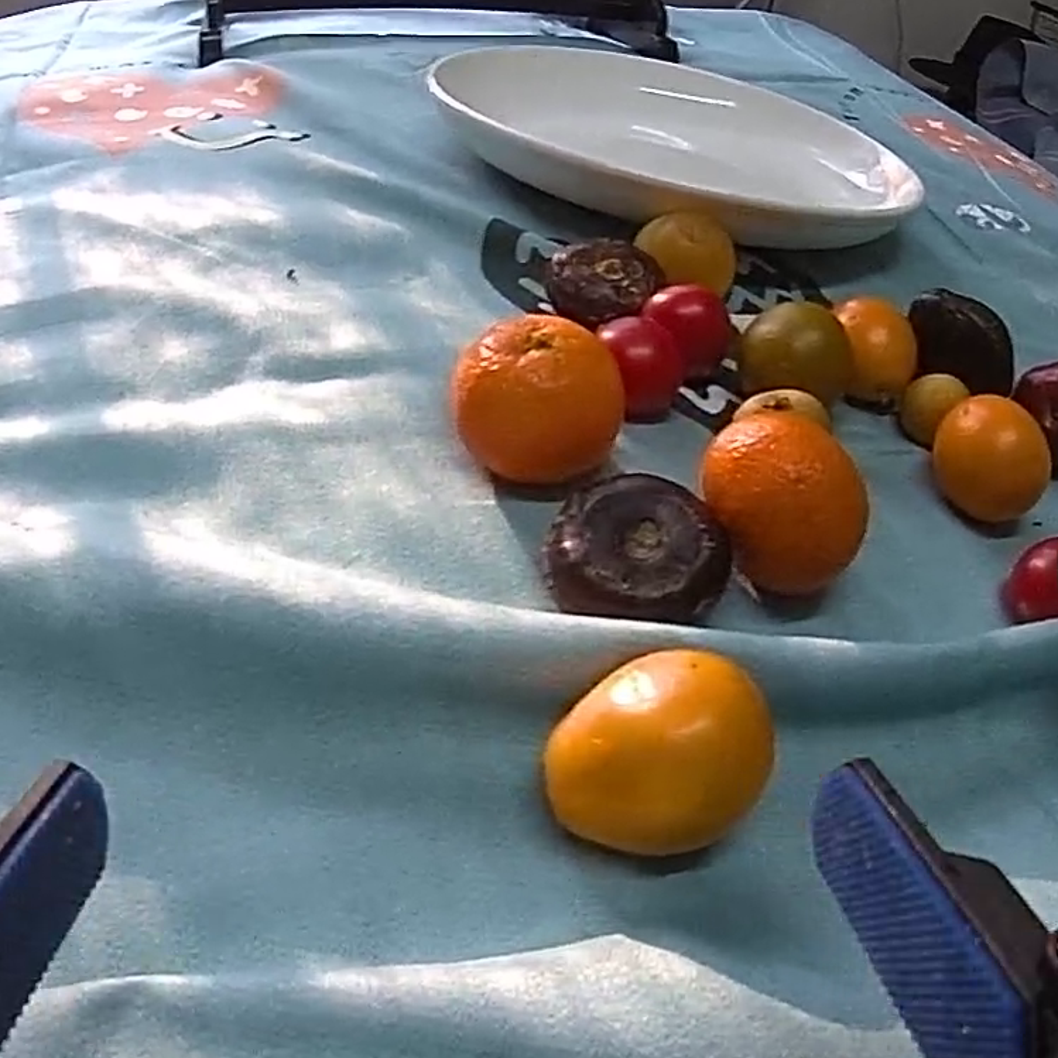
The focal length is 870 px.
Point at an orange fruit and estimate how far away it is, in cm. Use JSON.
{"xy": [540, 383], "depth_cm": 21.3}
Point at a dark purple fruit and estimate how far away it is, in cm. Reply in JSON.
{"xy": [642, 548], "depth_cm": 19.1}
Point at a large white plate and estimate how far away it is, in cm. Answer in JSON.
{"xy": [617, 134], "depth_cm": 44.2}
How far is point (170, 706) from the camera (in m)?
0.168
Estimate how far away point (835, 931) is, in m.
0.138
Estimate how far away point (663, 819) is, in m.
0.140
